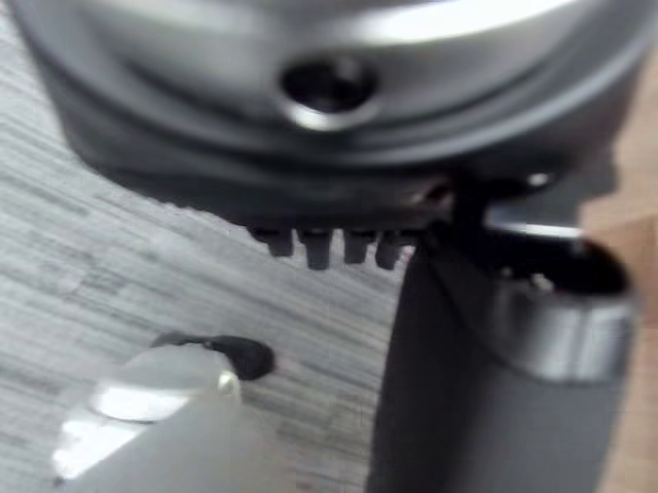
Identify whichever of the spot at pixel <34, 203> and the spot at pixel <239, 144> lies farther from the camera. -> spot at pixel <34, 203>
Identify whichever of the spot at pixel <145, 310> and the spot at pixel <381, 405> lies farther from the camera. -> spot at pixel <145, 310>
Looking at this photo, what's the depth of the spot at pixel <50, 201>, in inches? Digits only. -> 17.3
Let me know the depth of the spot at pixel <98, 318>. [inches] Digits only. -> 17.5
What is the depth value of the spot at pixel <95, 293>, in inches? Digits only. -> 17.6
